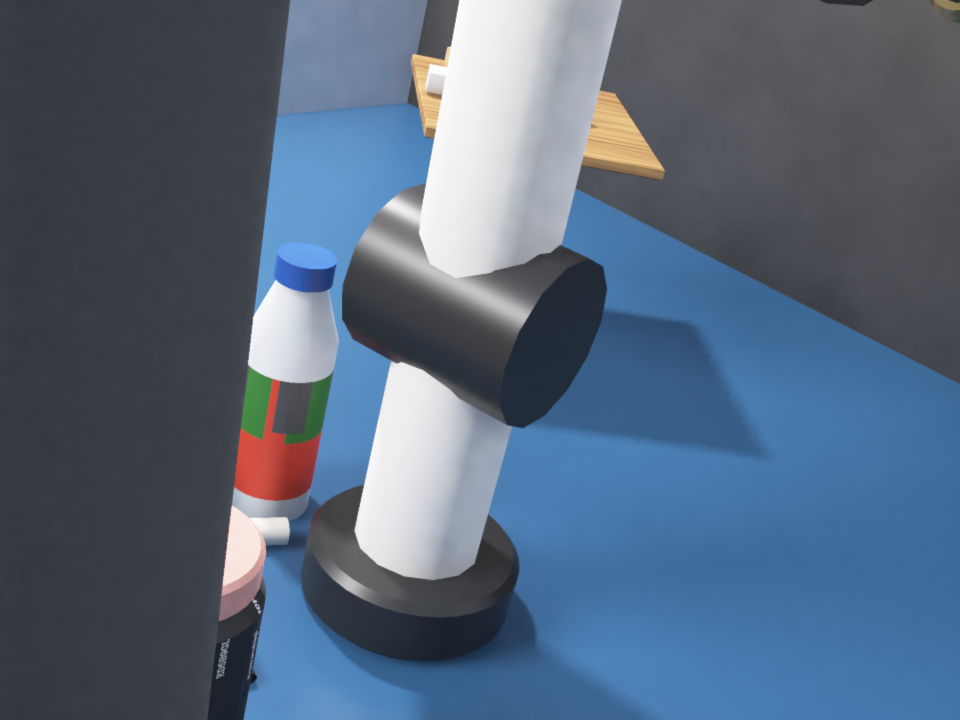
**Question:** How far away from the viewer does point 57,715 sit?
**Answer:** Looks like 184 millimeters.

**Question:** I want to know how far the bottle at 287,385 is from the camera.
**Answer:** It's about 632 millimeters away.

**Question:** What distance is there between point 57,715 and the bottle at 287,385?
**Answer:** 452 millimeters

**Question:** How far into the scene is point 519,13, counting from the camera?
**Answer:** The depth is 473 millimeters.

**Question:** Give me the range from the camera to point 304,447.
**Answer:** It's about 657 millimeters away.

**Question:** At what distance from the camera does point 45,635 appear?
**Answer:** About 176 millimeters from the camera.

